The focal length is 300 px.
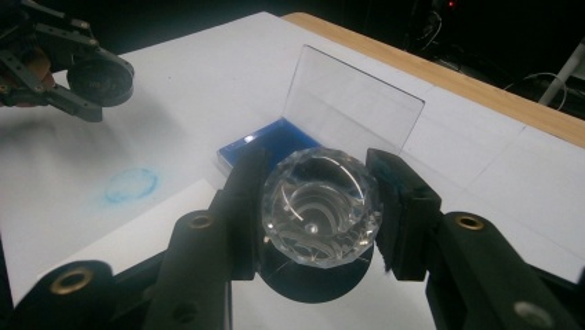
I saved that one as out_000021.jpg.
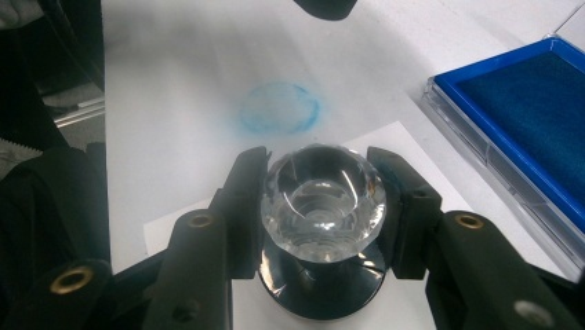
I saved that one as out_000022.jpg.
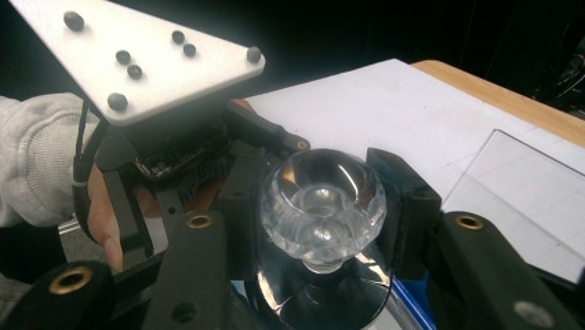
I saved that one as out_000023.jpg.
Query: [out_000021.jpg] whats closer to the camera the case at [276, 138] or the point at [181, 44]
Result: case at [276, 138]
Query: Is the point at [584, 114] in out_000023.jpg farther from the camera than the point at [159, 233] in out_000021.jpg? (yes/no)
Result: yes
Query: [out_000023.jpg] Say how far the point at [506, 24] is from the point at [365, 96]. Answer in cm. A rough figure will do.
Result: 107
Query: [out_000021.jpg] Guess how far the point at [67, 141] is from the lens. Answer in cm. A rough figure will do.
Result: 34
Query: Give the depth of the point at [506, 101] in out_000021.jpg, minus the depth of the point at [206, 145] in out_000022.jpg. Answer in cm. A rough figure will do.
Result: 25
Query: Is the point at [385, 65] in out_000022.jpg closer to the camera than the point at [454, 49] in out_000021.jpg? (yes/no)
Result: yes
